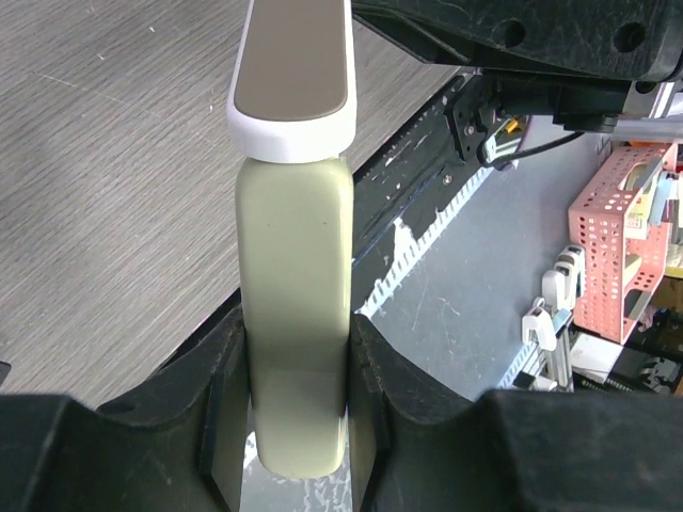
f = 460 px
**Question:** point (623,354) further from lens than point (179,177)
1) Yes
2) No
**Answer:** 1

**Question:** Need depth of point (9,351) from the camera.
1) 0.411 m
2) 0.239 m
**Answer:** 2

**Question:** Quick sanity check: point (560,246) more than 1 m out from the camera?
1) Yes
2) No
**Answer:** 2

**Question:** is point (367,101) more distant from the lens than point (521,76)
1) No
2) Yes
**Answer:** 2

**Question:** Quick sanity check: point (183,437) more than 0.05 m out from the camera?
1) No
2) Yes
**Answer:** 2

